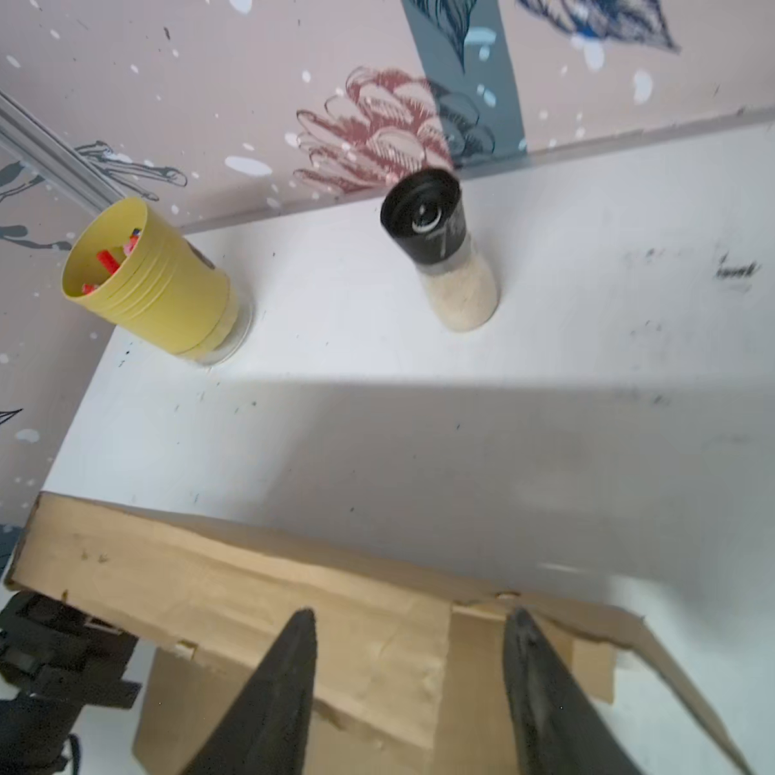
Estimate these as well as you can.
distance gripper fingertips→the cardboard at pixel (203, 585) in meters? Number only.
0.132

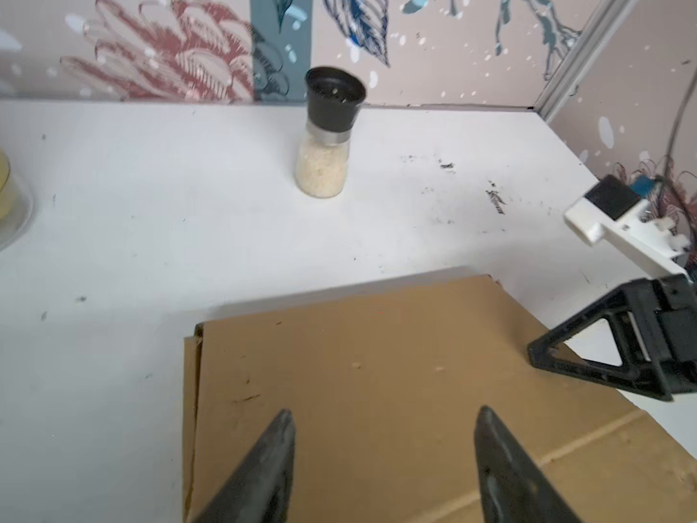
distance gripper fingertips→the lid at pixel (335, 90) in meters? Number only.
0.312

